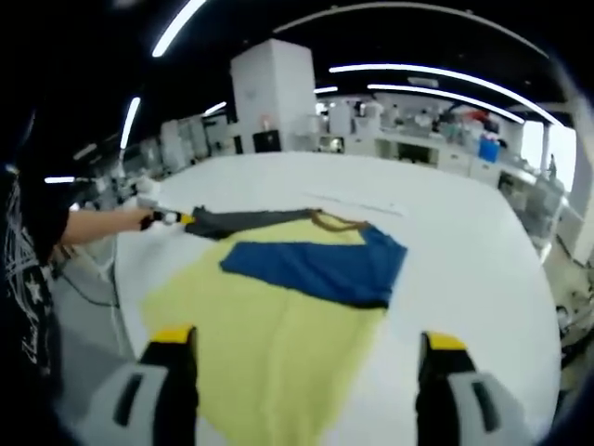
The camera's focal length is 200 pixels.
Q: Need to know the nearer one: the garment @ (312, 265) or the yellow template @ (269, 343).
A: the yellow template
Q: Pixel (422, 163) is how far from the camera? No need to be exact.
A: roughly 263 centimeters
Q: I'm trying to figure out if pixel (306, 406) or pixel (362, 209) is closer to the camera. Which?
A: pixel (306, 406)
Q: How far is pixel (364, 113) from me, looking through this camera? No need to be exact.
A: roughly 349 centimeters
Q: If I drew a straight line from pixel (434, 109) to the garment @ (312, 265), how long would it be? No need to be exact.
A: roughly 677 centimeters
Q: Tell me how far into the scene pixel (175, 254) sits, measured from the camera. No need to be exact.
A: roughly 39 centimeters
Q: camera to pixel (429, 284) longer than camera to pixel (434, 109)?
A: no
